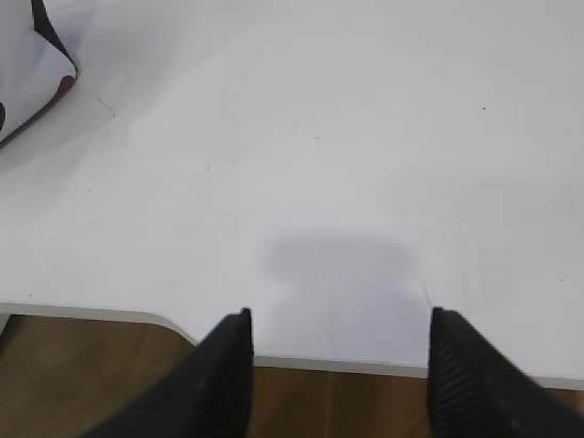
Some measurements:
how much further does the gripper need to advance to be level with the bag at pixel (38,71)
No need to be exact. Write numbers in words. fifteen inches
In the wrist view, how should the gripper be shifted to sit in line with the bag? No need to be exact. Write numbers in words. ten inches left, one inch up
